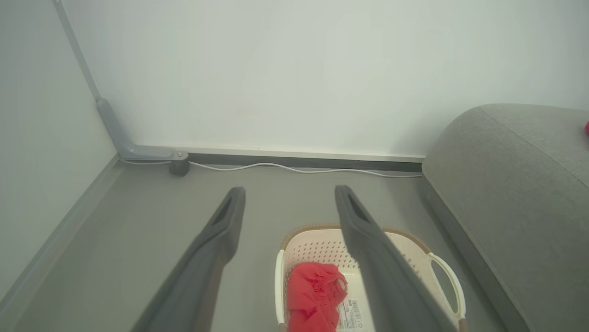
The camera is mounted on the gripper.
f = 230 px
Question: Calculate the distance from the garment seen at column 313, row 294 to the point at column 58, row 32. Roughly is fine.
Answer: 790 millimeters

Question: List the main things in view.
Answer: Gripper fingers, laundry basket, red cloth, grey upholstered furniture, white cable, walls

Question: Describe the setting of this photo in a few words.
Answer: Indoor room corner with a grey floor

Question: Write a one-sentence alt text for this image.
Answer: A gripper reaches over a pale plastic basket holding a crumpled red cloth, beside a piece of grey upholstered furniture.

